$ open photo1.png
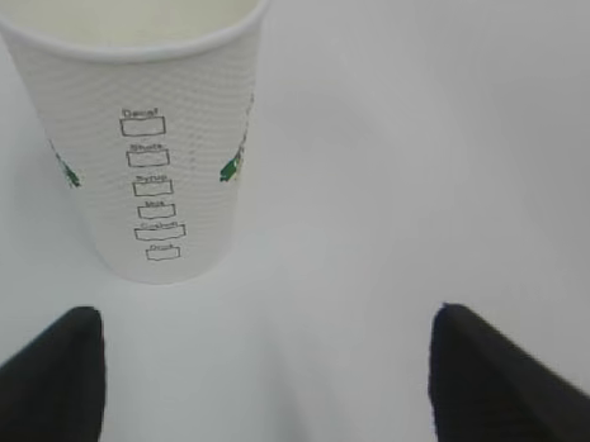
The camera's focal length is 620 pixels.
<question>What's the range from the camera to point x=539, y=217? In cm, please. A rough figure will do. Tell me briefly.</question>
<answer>The estimated depth of point x=539, y=217 from the camera is 28cm.</answer>
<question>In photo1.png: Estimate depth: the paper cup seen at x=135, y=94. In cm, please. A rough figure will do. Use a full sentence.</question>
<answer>The distance from the camera to the paper cup seen at x=135, y=94 is 16cm.</answer>
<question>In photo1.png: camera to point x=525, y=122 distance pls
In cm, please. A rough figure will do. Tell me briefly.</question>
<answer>Measured from the camera, point x=525, y=122 is 33cm away.</answer>
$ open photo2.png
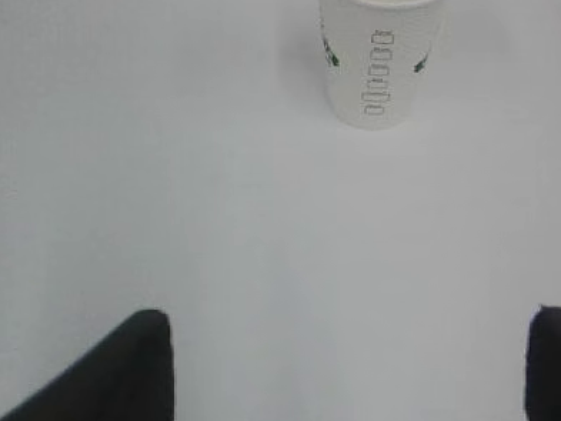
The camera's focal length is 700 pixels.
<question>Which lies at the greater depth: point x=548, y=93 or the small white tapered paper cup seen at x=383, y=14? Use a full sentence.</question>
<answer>Of point x=548, y=93 and the small white tapered paper cup seen at x=383, y=14, the one with the larger depth is point x=548, y=93.</answer>
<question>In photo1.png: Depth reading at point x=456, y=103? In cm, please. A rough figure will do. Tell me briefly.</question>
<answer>The camera's distance to point x=456, y=103 comes out to 33cm.</answer>
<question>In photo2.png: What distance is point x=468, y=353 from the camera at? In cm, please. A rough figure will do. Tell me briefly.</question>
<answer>Looking through the camera, point x=468, y=353 is about 37cm away.</answer>
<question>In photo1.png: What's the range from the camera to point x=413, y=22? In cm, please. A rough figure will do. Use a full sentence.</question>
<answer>From where the picture was taken, point x=413, y=22 is about 39cm away.</answer>
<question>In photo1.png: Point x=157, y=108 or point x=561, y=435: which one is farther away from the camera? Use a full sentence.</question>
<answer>Comparing how far point x=157, y=108 and point x=561, y=435 are from the camera, the farther is point x=157, y=108.</answer>
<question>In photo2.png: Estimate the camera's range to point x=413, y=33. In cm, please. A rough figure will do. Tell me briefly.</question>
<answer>The depth of point x=413, y=33 is 38cm.</answer>
